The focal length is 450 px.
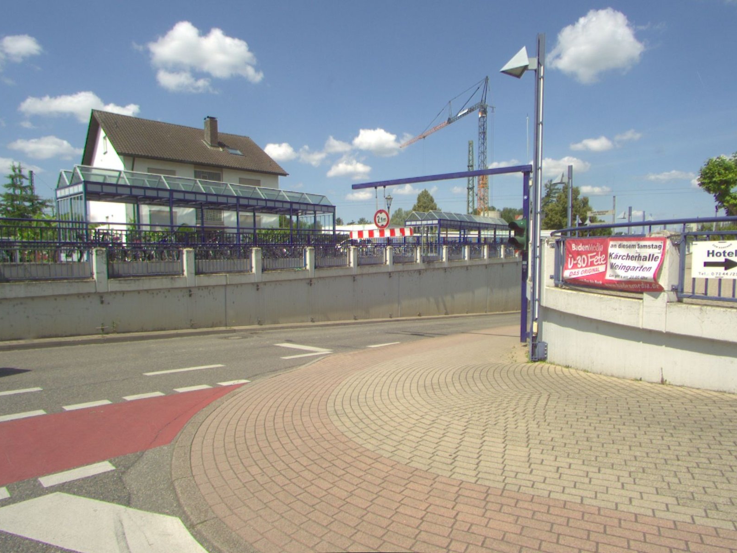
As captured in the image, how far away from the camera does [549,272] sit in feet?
26.0

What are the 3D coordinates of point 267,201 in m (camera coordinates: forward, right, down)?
(19.62, -4.35, -3.11)

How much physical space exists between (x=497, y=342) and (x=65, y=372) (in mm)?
10477

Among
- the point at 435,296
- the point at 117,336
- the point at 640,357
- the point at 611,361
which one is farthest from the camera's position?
the point at 435,296

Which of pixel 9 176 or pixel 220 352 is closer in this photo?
pixel 220 352

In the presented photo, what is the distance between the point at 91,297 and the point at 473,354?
33.5 ft

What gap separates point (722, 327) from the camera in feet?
16.1

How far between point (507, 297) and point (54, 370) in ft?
95.2

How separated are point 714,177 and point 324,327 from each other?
68.3 feet

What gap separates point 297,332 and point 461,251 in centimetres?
1469

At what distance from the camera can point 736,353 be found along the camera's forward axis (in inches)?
192

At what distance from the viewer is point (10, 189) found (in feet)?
148

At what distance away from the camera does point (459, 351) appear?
10.9 meters

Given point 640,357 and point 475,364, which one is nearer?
point 640,357

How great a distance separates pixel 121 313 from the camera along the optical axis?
42.3ft

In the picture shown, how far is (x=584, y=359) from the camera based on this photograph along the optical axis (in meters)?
6.86

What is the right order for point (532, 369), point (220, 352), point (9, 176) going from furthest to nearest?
1. point (9, 176)
2. point (220, 352)
3. point (532, 369)

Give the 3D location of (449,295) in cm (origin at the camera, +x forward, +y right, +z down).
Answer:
(2652, 479, 107)

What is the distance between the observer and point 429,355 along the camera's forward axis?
9.81m

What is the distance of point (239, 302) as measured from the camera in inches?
624

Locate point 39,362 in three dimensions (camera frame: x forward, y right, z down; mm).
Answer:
(8867, -6441, 1630)

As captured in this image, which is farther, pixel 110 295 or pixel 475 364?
pixel 110 295

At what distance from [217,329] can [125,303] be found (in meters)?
2.83
